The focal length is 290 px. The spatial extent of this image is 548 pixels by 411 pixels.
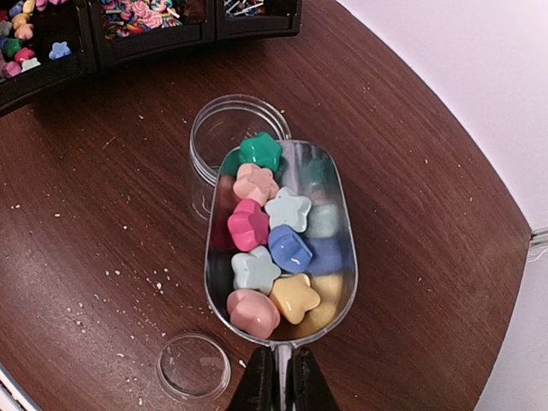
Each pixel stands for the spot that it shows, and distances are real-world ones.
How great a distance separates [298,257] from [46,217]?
0.819 feet

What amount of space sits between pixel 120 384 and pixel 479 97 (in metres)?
0.650

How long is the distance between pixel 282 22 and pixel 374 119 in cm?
17.8

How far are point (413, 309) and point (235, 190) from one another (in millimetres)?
291

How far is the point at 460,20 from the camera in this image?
0.345 metres

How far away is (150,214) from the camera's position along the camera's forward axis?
0.823 ft

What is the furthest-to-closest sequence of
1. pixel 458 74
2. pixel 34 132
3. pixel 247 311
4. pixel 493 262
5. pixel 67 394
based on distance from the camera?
pixel 458 74
pixel 493 262
pixel 34 132
pixel 67 394
pixel 247 311

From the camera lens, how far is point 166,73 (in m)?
0.296

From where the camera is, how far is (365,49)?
0.420 meters

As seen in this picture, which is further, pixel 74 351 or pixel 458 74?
pixel 458 74

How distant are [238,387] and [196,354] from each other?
0.637 feet

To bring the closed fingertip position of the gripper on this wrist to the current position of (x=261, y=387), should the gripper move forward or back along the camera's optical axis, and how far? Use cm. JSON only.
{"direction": "back", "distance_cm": 2.5}

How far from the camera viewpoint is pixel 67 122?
24.4 cm

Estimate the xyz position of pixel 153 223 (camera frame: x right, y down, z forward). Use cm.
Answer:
(-11.5, 1.9, 25.0)

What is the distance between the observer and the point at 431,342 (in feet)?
1.009

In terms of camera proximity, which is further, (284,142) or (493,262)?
(493,262)

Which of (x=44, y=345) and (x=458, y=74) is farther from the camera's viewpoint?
(x=458, y=74)

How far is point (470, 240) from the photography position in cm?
37.8

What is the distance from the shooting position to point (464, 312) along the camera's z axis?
1.111ft

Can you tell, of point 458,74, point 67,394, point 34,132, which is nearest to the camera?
point 67,394

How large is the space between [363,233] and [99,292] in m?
0.277

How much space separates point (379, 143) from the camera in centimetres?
36.4

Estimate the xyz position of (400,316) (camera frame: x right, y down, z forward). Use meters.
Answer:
(0.143, 0.133, 0.303)

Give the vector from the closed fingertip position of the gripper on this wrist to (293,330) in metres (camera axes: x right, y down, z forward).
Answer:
(0.003, -0.010, 0.003)

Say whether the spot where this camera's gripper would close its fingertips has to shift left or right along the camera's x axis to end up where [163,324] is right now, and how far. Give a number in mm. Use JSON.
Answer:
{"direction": "left", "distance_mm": 103}

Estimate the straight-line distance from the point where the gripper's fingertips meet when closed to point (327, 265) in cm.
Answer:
4.0

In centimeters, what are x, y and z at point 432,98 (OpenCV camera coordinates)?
(27.3, -18.4, 44.3)
